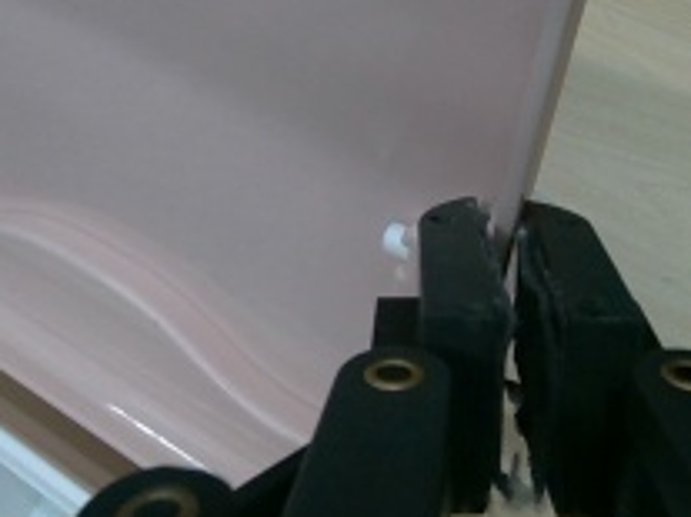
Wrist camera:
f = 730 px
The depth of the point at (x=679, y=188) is twenty-eight centimetres.
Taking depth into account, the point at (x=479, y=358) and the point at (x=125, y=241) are sixteen centimetres apart.
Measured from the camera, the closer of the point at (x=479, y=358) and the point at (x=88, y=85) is the point at (x=479, y=358).
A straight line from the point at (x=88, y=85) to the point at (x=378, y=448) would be eighteen centimetres long.
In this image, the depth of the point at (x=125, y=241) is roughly twenty-two centimetres.
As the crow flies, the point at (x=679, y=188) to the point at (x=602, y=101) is five centimetres.
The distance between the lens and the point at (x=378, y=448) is seven centimetres.
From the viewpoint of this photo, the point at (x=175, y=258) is twenty-two centimetres away.
